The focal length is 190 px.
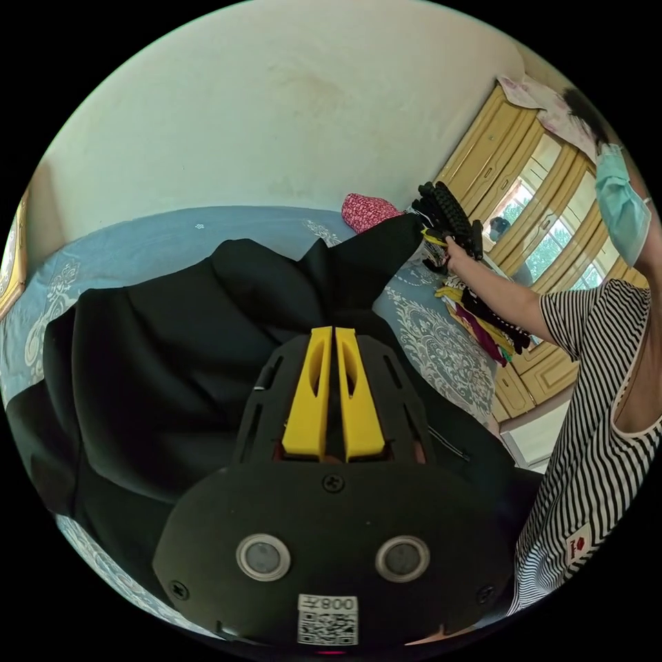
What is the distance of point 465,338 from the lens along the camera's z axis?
0.681 meters

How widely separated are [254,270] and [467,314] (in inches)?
32.61

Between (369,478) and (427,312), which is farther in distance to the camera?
(427,312)

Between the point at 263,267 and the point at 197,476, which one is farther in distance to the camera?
the point at 263,267

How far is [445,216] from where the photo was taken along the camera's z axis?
901 mm

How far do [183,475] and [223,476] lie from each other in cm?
17.9

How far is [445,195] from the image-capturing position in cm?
84.9

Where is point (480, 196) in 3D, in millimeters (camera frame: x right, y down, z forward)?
(1210, -1147, 1037)

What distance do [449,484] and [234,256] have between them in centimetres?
41.6

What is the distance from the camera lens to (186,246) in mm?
383

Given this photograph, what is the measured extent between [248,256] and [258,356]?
201 millimetres

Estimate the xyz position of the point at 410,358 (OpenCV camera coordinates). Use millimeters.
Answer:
(198, 54, 465)

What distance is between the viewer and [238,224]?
524mm

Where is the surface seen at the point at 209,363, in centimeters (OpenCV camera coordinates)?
(-16.8, 3.5, 23.0)

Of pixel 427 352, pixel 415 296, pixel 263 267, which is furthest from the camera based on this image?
pixel 415 296

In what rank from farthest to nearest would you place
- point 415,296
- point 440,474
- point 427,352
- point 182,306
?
point 415,296 → point 427,352 → point 182,306 → point 440,474

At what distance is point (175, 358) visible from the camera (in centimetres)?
20.8

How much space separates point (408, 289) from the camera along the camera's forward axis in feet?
2.325

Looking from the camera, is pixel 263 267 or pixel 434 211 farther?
pixel 434 211

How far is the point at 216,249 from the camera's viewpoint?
1.095 ft

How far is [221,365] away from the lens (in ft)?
0.780

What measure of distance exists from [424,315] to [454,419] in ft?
1.249

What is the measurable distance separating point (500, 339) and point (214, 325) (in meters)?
0.958
